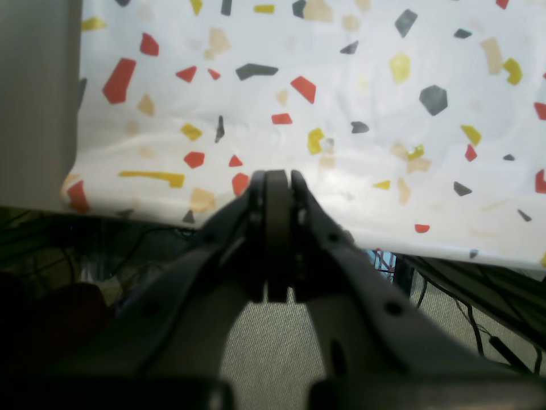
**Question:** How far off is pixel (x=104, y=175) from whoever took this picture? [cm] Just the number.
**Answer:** 14.0

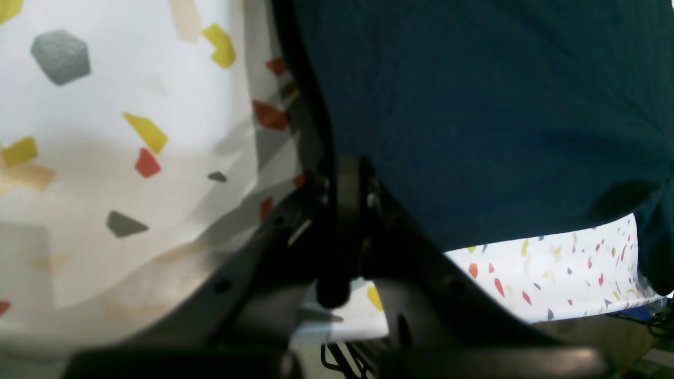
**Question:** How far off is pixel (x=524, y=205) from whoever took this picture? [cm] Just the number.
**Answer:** 18.8

